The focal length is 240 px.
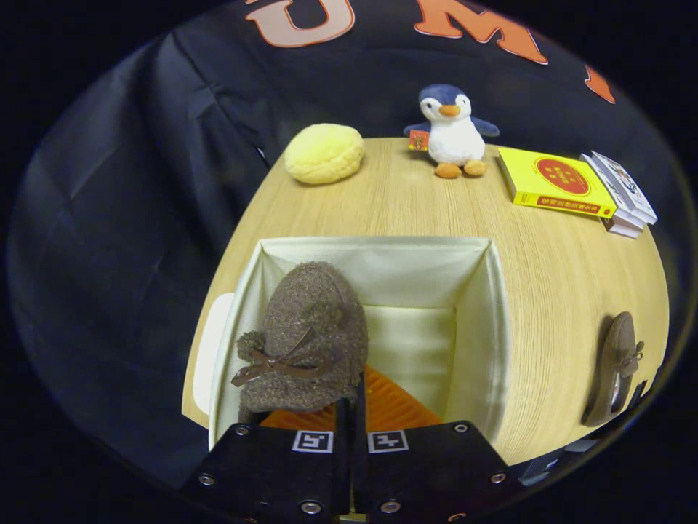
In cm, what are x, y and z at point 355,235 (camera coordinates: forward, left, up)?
(41.0, -1.1, 5.3)

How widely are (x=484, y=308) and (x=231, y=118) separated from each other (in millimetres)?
961

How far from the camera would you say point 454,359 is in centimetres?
24.4

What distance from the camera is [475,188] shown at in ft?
1.32

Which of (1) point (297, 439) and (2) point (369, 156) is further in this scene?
(2) point (369, 156)

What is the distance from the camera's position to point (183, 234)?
0.72 meters

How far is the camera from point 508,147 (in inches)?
20.15

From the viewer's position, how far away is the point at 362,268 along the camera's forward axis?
0.22 metres

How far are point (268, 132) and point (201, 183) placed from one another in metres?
0.34

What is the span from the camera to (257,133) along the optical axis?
74.0 cm

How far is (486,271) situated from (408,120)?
0.65 metres

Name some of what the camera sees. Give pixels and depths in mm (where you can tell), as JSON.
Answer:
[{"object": "brown fuzzy shoe", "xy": [306, 335], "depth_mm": 119}, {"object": "yellow book", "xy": [553, 182]}, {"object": "penguin toy", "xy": [454, 131], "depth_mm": 361}, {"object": "open cream fabric storage box", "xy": [488, 320], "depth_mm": 145}, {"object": "yellow plush bun", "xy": [324, 153], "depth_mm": 410}]

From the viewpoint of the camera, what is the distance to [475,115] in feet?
1.54

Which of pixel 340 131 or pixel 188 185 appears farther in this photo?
pixel 188 185

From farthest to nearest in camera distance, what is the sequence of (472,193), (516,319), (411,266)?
(472,193), (516,319), (411,266)

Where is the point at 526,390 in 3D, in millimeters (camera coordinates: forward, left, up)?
(210, -245, -198)

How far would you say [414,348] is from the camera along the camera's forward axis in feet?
0.88

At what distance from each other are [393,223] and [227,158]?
0.75 m
